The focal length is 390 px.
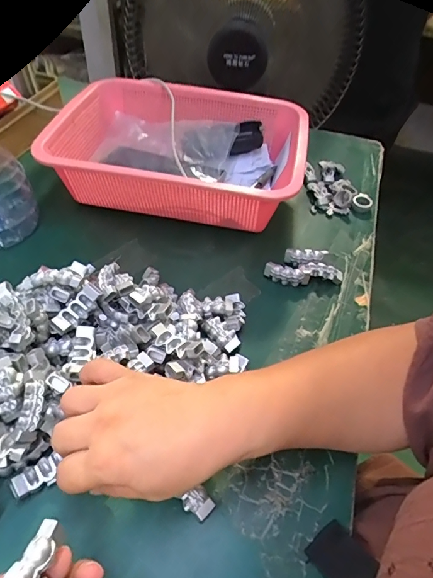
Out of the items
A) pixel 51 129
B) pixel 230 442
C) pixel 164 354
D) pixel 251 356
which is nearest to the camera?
pixel 230 442

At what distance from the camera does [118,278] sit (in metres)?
0.358

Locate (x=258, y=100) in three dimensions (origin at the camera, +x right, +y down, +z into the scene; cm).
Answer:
(5.7, -25.9, 53.7)

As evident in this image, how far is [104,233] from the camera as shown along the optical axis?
47.0 cm

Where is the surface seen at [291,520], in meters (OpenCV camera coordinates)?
(0.054, 0.167, 0.282)

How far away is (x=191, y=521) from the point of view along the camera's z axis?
0.906 feet

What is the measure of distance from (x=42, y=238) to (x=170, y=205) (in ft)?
0.508

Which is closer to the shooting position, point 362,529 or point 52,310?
point 362,529

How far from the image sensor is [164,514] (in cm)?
27.9

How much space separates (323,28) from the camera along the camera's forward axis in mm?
623

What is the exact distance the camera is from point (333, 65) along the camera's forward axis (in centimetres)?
67.1

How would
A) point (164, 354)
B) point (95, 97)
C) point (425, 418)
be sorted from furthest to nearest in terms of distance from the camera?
point (95, 97) → point (164, 354) → point (425, 418)

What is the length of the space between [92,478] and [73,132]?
16.27 inches

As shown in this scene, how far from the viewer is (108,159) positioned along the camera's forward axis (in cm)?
48.6

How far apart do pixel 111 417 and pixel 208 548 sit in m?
0.119

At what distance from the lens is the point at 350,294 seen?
1.402ft

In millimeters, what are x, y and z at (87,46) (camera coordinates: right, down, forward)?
(-183, -344, 555)

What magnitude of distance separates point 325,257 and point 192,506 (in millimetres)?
289

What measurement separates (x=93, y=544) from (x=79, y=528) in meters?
0.014

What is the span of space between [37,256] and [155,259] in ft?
0.436

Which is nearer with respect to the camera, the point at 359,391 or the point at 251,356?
the point at 359,391

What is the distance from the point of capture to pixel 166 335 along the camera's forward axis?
1.114ft

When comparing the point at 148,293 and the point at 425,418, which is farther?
the point at 148,293
